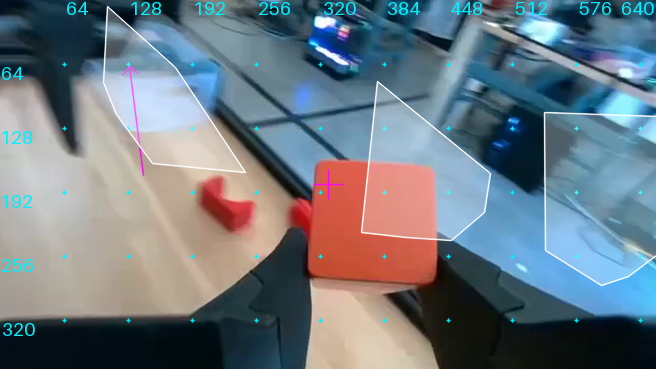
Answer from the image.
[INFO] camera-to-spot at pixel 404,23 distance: 355.9 centimetres.
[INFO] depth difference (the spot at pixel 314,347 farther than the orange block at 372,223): 22.6 centimetres.
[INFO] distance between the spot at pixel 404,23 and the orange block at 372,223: 391.6 centimetres.
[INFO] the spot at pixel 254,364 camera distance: 5.2 centimetres.
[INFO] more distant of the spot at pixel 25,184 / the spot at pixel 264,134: The spot at pixel 264,134.
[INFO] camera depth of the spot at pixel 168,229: 36.8 centimetres.
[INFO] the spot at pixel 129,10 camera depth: 22.8 centimetres.
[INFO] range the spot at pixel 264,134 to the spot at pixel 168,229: 185.2 centimetres.
